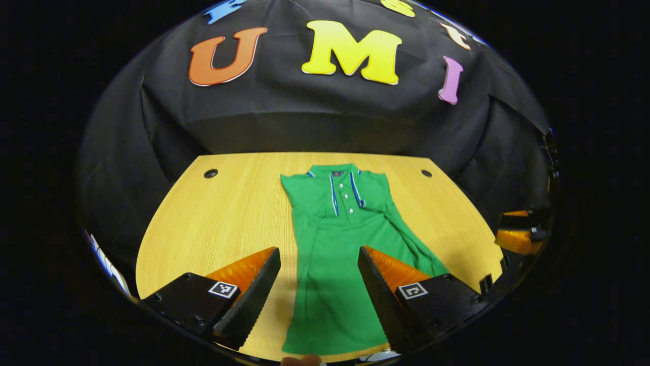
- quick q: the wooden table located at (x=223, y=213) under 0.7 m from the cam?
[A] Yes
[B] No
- [A] Yes
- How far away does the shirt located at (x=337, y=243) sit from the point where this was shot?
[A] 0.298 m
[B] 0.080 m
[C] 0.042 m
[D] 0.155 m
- [A] 0.298 m
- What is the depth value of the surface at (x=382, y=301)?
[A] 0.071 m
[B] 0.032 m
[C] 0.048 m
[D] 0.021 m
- [A] 0.071 m
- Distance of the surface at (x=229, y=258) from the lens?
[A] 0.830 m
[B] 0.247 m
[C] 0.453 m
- [B] 0.247 m
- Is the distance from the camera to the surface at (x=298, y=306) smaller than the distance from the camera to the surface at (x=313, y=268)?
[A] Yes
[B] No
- [A] Yes
